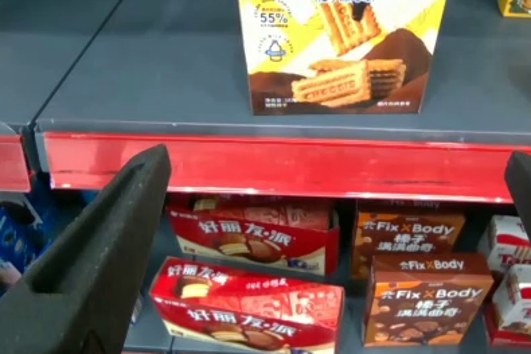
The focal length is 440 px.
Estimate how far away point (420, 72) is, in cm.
28.4
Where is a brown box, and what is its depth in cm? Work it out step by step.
Location: (426, 288)
Edges: (367, 299), (483, 299)
Span in pixels = 483 - 367 = 116 px
True span: about 13.9 cm
Depth = focal length * true span / span in pixels = 440 * 13.9 / 116 = 52.7 cm
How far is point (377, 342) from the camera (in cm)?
59.9
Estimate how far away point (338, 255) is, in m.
0.687
